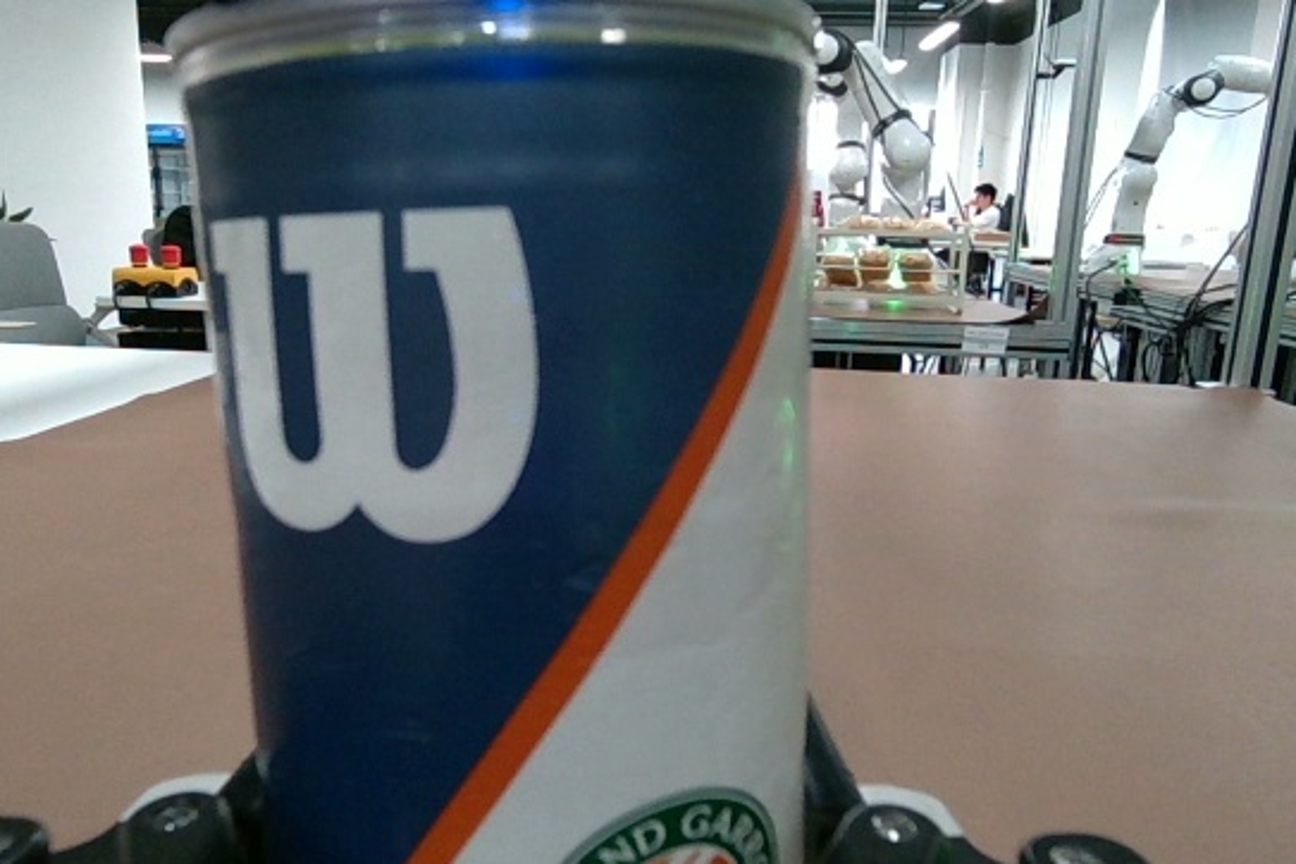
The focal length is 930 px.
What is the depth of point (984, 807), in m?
0.31
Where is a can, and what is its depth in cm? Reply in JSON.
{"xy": [502, 192], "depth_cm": 7.8}
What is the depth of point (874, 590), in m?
0.49
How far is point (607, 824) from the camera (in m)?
0.09
